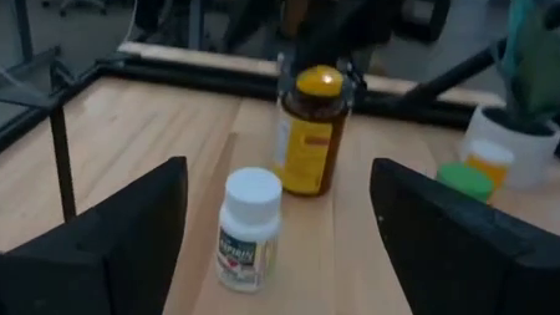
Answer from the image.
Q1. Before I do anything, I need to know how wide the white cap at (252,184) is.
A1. 4.1 cm

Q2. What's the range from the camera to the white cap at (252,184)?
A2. 31.0 cm

